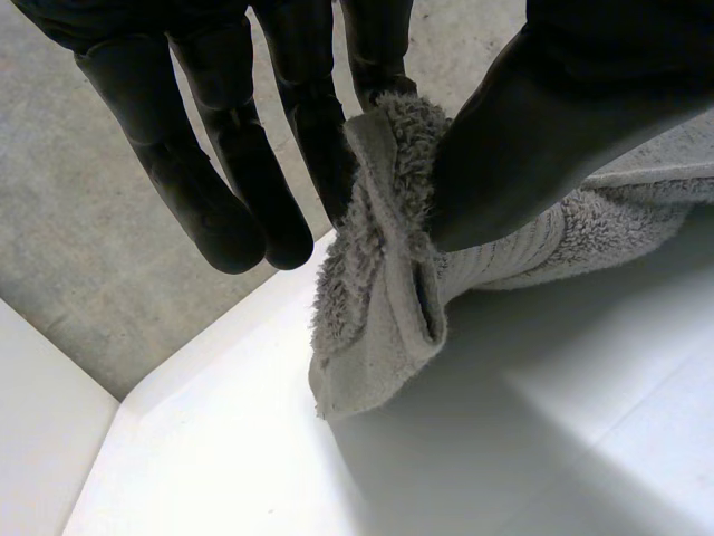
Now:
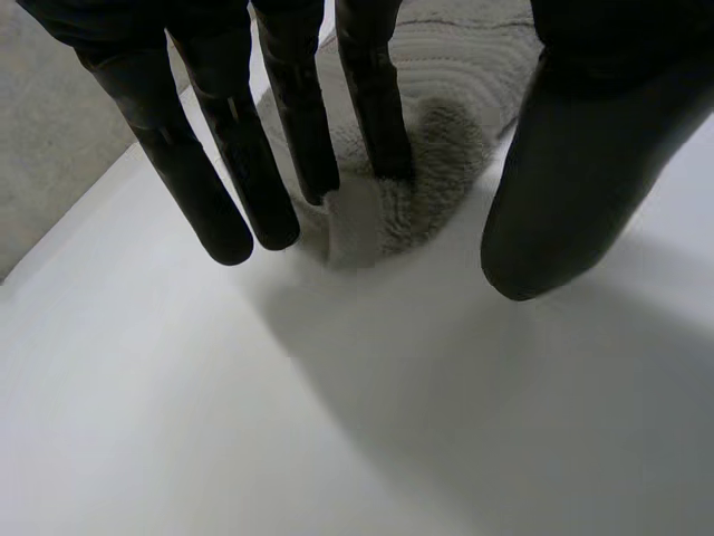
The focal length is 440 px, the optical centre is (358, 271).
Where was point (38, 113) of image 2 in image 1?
[195, 252]
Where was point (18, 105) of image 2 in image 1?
[182, 245]
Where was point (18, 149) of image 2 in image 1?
[172, 279]
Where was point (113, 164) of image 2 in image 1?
[244, 299]
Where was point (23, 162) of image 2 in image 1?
[173, 290]
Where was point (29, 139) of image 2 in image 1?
[183, 272]
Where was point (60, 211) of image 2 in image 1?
[191, 335]
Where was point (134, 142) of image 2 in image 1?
[266, 281]
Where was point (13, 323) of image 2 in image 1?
[128, 459]
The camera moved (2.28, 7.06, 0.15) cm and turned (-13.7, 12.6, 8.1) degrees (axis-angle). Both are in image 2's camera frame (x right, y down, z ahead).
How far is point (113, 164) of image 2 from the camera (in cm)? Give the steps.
In image 1: (244, 299)
Lens distortion: small
Corrected for the turn = (244, 299) rotated by (13.7, -12.6, -8.1) degrees = (129, 216)
Disparity in y = 216 - 164 = 52 px
Pixels from centre = 216 - 271 = -55 px
Depth = (focal length · move down - pixels from centre · move ahead) / disparity = (440 · 7.06 - (-55) · 0.15) / 52 = (3106.4 - (-8.25)) / 52 = 3114.65 / 52 = 59.9 cm
